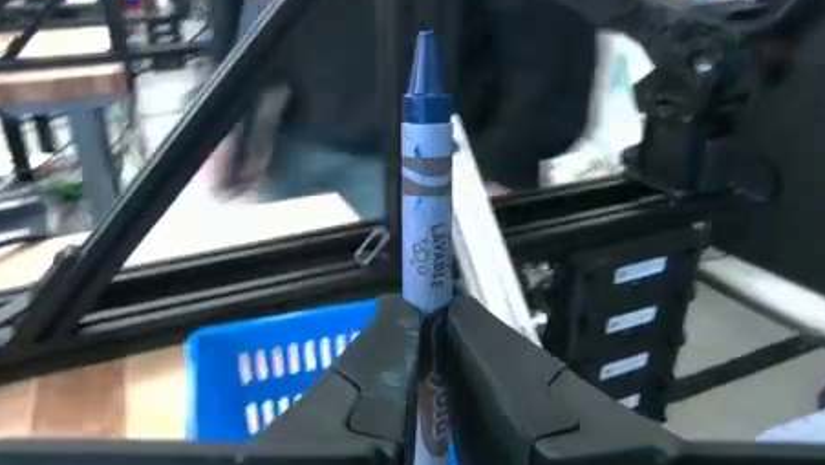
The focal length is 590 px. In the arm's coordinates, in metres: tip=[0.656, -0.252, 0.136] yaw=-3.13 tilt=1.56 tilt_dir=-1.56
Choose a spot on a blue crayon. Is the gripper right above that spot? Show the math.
Blue crayon: pixel (423, 182)
Going straight down, the gripper lands at: (434, 326)
Offset right in the picture ≈ -0.002 m
Offset up in the picture ≈ -0.002 m
Picture right, in the arm's axes = (cos(yaw), sin(yaw)) = (cos(-3.13), sin(-3.13)) = (-1.000, -0.012)
Picture up, in the arm's axes = (-sin(yaw), cos(yaw)) = (0.012, -1.000)
Move = offset right * picture right + offset up * picture up = -0.002 * (-1.000, -0.012) + (-0.002) * (0.012, -1.000) = (0.002, 0.002) m
Target = tip + move = (0.656, -0.252) + (0.002, 0.002) = (0.658, -0.250) m
Length of the move = sqrt(0.002^2 + 0.002^2) = 0.003 m
Lined up (within 0.02 m)? 0.003 < 0.02, so yes
